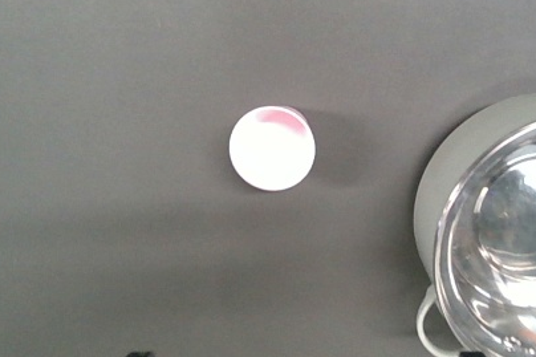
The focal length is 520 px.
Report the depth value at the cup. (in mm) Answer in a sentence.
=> That's 464 millimetres.
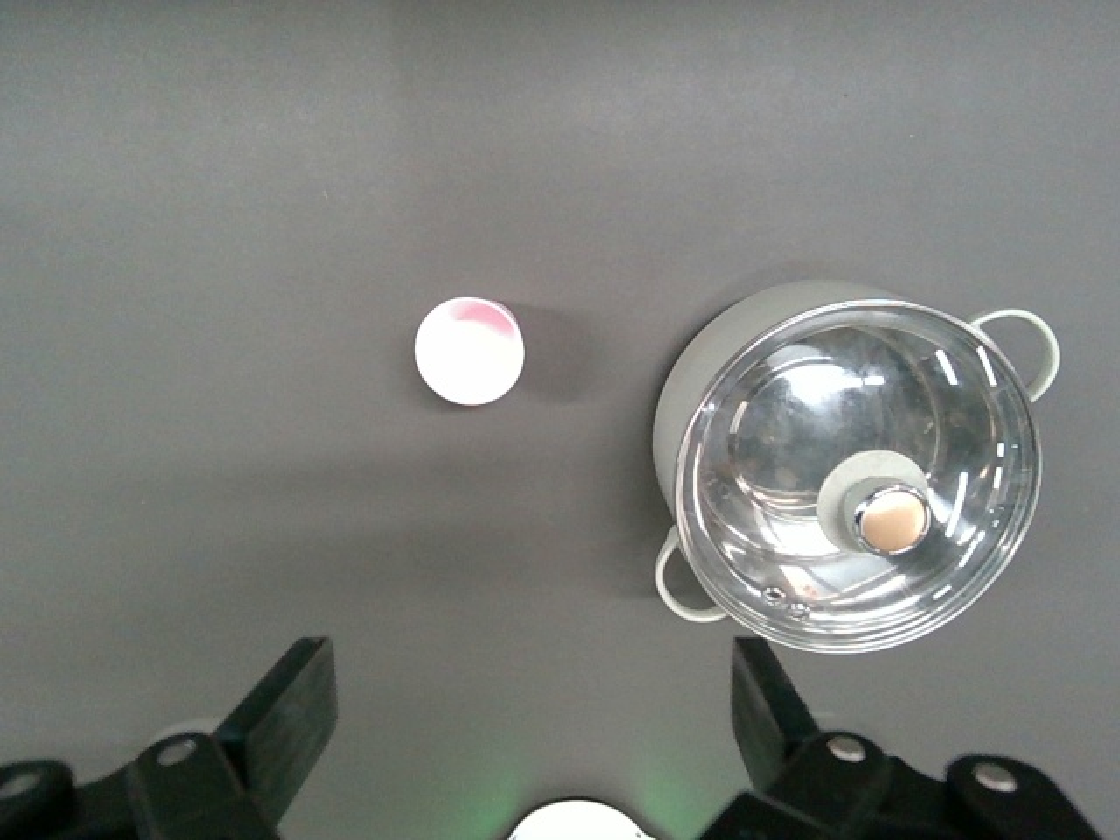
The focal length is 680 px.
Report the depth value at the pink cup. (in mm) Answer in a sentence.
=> That's 481 millimetres.
